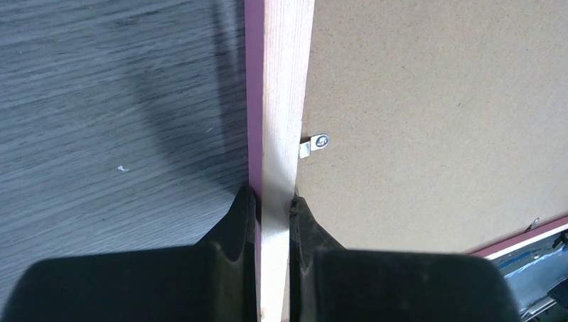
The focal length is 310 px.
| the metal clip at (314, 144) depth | 14.6 cm |
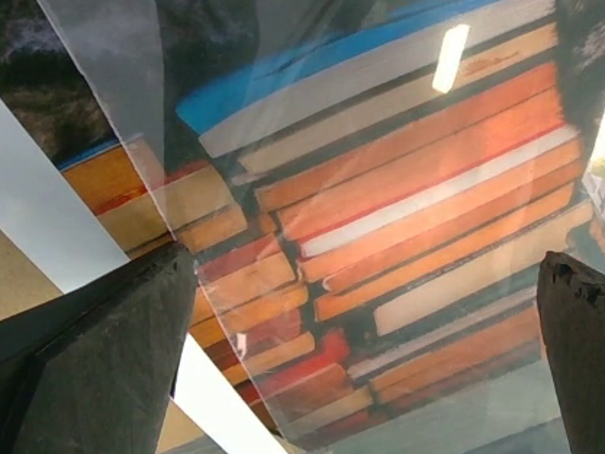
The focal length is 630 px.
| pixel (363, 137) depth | 14.5 cm |
